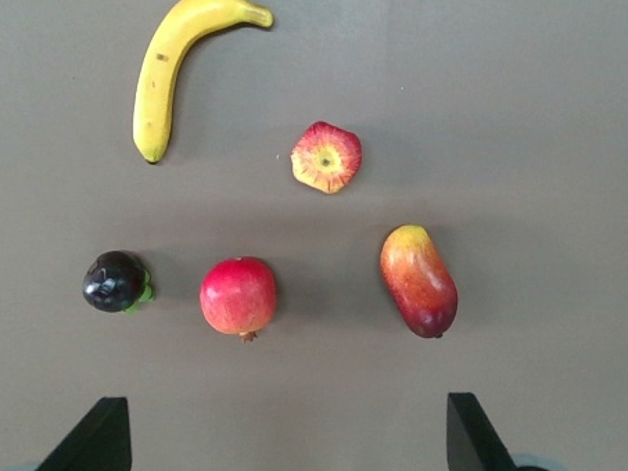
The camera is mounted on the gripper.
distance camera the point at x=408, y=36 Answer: Its depth is about 0.514 meters.
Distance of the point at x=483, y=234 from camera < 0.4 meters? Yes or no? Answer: no
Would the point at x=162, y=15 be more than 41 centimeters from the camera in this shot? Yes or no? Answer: yes
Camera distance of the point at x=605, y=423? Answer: 0.618 meters or so.
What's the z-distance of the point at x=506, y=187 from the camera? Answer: Roughly 0.550 meters from the viewpoint.
